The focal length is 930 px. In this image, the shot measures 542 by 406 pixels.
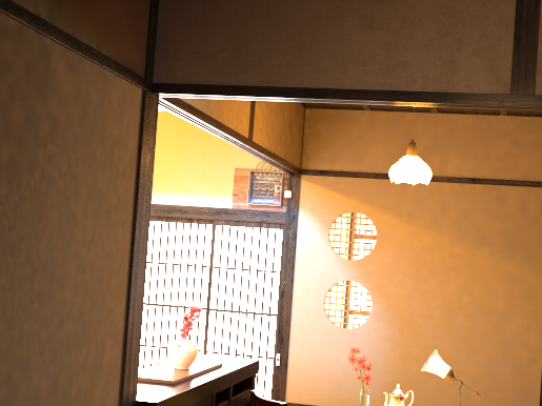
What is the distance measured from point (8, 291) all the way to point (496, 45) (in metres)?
2.33

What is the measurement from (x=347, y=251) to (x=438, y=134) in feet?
14.5

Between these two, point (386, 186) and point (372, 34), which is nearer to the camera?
point (372, 34)

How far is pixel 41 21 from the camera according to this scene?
10.9 feet

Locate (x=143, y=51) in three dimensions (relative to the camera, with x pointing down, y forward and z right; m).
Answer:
(-0.70, 4.35, -0.59)

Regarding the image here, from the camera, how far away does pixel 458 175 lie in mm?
7940

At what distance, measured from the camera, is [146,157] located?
442 cm

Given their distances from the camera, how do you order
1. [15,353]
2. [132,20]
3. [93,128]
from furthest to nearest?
[132,20], [93,128], [15,353]

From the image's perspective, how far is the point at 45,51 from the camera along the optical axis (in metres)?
3.39

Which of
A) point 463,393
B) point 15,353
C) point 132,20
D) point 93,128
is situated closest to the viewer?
point 15,353

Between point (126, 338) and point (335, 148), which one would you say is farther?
point (335, 148)

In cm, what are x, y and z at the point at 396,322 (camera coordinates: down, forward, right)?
(102, 796, 107)

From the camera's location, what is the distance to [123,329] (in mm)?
4290

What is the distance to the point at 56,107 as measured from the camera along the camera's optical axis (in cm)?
349

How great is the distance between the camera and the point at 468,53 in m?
4.14

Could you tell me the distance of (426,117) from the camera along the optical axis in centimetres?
804

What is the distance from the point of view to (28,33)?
10.7ft

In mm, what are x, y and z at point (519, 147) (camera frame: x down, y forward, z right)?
(-464, 7846, 2090)

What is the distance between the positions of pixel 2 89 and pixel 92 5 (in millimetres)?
798

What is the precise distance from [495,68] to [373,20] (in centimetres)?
59

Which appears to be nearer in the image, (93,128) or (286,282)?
(93,128)

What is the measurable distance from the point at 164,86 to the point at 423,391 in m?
4.45

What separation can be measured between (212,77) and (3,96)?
1.43 meters
